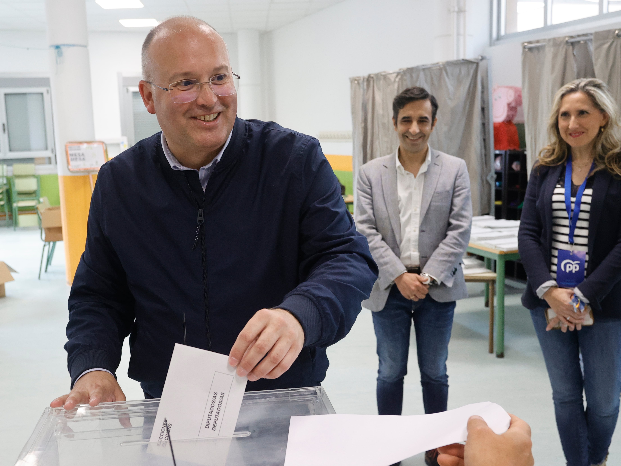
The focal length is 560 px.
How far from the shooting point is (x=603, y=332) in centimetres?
203

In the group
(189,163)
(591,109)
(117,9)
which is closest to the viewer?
(189,163)

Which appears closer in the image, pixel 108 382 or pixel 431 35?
pixel 108 382

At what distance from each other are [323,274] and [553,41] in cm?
299

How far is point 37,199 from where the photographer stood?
33.9 feet

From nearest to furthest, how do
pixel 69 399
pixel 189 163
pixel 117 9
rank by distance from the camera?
pixel 69 399
pixel 189 163
pixel 117 9

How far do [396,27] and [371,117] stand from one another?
69.0 inches

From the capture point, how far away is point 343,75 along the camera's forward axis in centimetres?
819

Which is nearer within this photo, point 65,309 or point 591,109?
point 591,109

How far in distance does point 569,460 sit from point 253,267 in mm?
1653

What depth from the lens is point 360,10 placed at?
759cm

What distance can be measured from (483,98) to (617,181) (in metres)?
3.01

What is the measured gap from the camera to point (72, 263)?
584 centimetres

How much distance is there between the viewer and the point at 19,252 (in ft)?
26.2

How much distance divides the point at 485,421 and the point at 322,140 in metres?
8.35

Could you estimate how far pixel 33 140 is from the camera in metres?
10.9

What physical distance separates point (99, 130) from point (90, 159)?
5.53 m

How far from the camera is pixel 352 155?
7.25 meters

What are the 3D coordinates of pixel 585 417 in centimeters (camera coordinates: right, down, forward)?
(107, 72, 214)

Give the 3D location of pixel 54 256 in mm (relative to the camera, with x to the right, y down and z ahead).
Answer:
(-3548, 323, 7802)

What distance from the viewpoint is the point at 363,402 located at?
10.3 ft

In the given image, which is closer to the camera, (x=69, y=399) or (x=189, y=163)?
(x=69, y=399)

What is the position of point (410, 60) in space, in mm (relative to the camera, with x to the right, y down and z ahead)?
(1152, -1989, 6375)
